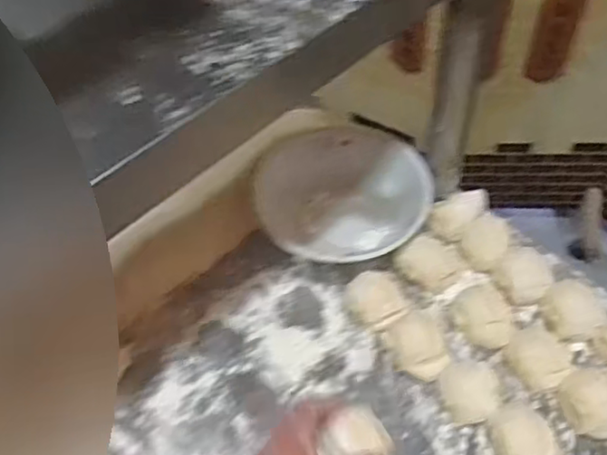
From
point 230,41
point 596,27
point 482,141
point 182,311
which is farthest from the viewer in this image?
point 482,141

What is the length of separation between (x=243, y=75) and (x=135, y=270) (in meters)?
0.304

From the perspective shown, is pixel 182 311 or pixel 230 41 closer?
pixel 230 41

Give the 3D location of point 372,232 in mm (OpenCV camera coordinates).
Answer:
(69, 6, 643)

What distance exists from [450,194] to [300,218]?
154 millimetres

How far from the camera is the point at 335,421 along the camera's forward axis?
0.438 meters

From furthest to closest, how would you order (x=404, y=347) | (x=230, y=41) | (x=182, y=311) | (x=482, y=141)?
(x=482, y=141) > (x=182, y=311) > (x=404, y=347) > (x=230, y=41)

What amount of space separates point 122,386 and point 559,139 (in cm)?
109.1

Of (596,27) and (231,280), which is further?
(596,27)

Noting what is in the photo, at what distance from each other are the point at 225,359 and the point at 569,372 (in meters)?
0.295

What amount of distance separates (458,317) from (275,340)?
0.546 feet

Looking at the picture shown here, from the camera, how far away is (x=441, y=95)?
559mm

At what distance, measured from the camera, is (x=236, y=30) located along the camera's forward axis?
371 mm

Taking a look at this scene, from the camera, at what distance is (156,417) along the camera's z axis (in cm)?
55.2

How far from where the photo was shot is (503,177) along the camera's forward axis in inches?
59.03

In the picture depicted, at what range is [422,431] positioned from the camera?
53.6 cm

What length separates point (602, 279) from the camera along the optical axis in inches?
61.36

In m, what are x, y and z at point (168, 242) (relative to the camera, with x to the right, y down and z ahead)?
(-0.127, 0.015, 0.619)

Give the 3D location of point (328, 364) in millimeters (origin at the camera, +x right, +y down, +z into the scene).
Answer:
(22, 122, 573)

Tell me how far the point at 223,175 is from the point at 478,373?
0.957ft

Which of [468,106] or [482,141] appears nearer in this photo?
[468,106]

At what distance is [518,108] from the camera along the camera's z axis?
1292mm

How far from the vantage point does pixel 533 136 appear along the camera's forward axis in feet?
4.502
